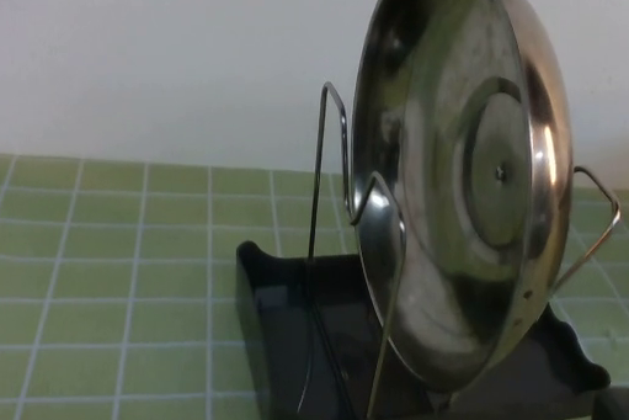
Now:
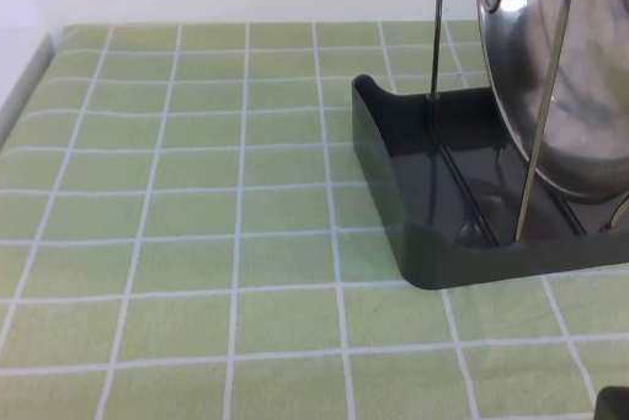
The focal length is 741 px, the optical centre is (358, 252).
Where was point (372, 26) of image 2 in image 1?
[264, 175]
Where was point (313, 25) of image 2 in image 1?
[209, 169]
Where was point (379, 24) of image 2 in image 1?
[271, 173]
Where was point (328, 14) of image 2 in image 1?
[224, 160]
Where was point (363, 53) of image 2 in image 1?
[253, 202]
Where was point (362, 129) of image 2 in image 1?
[243, 295]
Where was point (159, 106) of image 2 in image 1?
[53, 250]
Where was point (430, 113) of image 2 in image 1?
[307, 275]
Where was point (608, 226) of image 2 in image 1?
[447, 405]
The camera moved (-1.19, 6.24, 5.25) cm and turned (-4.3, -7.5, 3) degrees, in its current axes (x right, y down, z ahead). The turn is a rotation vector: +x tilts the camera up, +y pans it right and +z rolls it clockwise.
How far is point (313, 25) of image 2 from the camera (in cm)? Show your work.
Same point in image 1: (209, 169)
Lens distortion: small
Corrected for the turn = (209, 169) rotated by (4.3, 7.5, -3) degrees = (301, 119)
Parallax in y = 119 - 25 = 94 px
Pixels from centre = 119 - 252 = -133 px
Depth = (focal length × move down - pixels from centre × move ahead) / parallax = (741 × 6.24 - (-133) × 5.25) / 94 = (4623.84 - (-698.25)) / 94 = 5322.09 / 94 = 56.6 cm
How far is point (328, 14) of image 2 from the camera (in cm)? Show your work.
Same point in image 1: (224, 160)
Lens distortion: small
Corrected for the turn = (224, 160) rotated by (4.3, 7.5, -3) degrees = (315, 109)
Parallax in y = 109 - 14 = 95 px
Pixels from centre = 109 - 252 = -143 px
Depth = (focal length × move down - pixels from centre × move ahead) / parallax = (741 × 6.24 - (-143) × 5.25) / 95 = (4623.84 - (-750.75)) / 95 = 5374.59 / 95 = 56.6 cm
